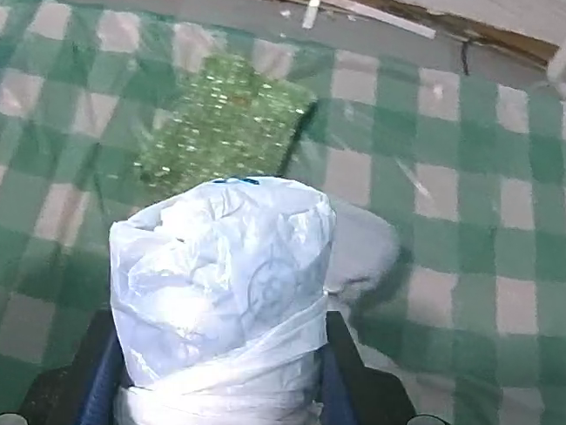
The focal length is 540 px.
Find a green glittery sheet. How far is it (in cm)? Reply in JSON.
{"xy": [237, 117], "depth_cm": 32.5}
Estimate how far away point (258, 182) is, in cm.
10.9
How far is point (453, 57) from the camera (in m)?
0.859
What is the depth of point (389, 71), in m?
0.344
